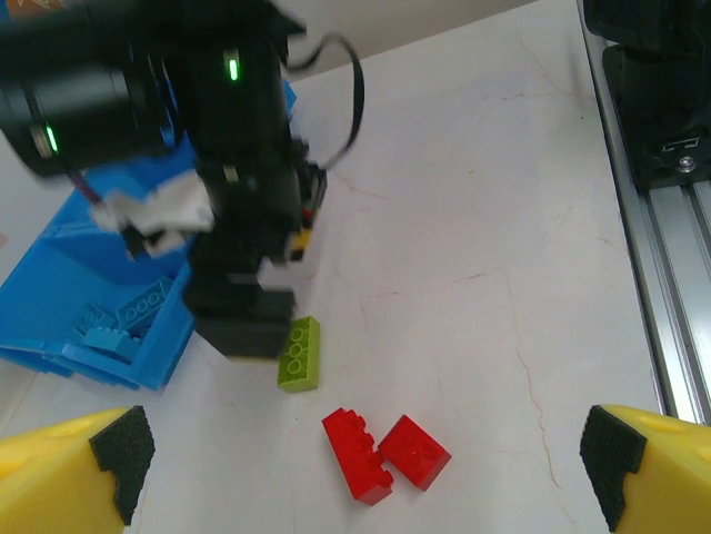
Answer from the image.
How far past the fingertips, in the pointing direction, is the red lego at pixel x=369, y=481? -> roughly 133mm
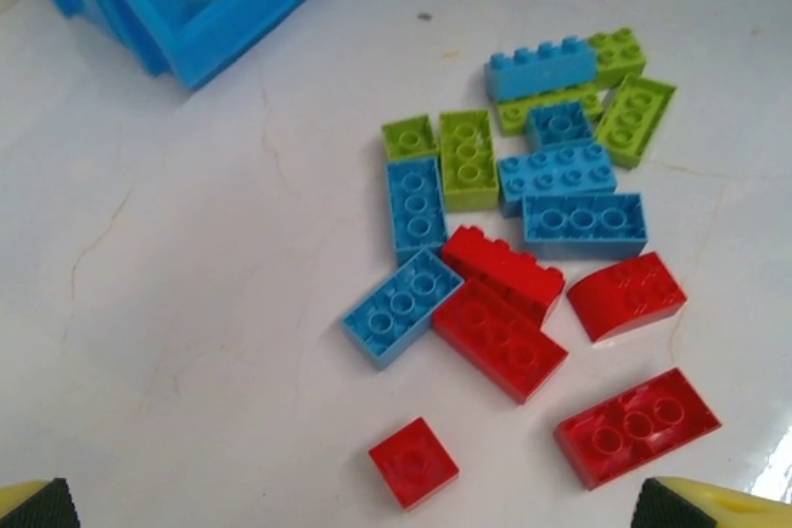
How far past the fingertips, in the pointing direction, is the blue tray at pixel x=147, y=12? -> roughly 342mm
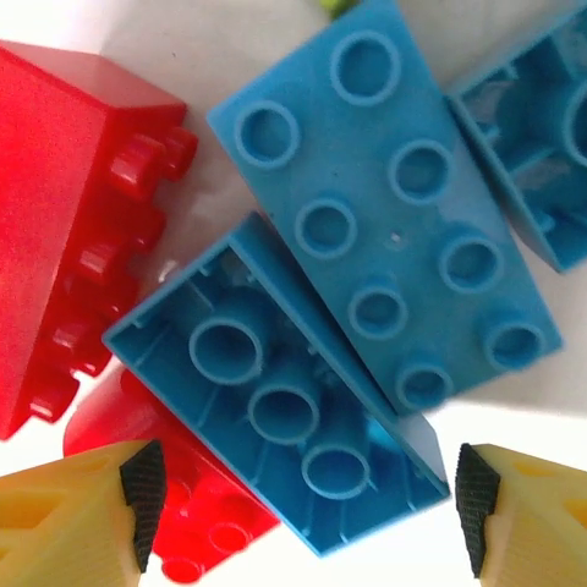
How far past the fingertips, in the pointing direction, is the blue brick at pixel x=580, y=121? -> roughly 5mm
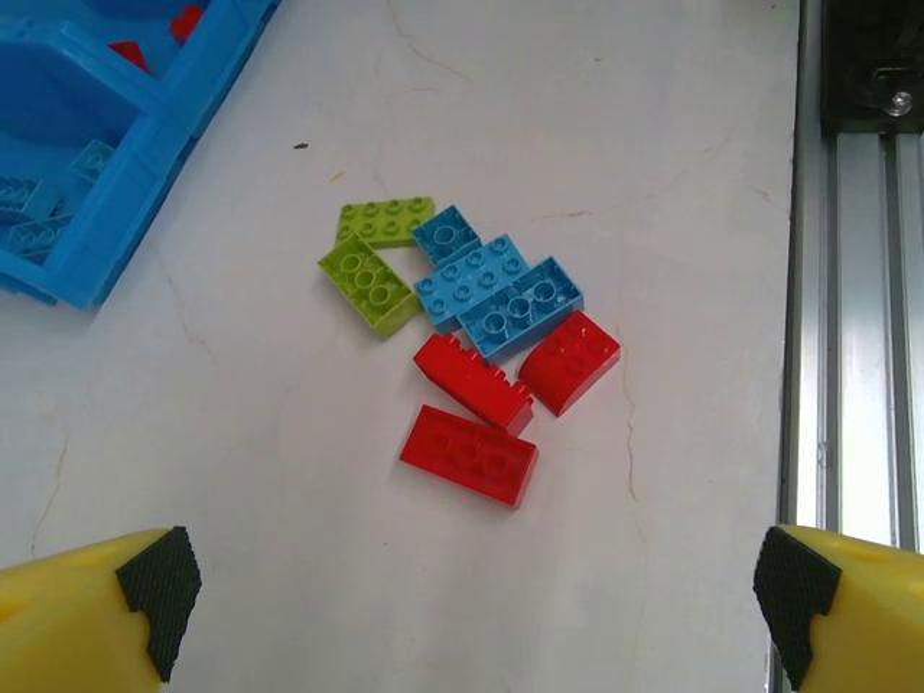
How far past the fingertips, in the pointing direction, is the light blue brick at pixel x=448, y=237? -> roughly 271mm
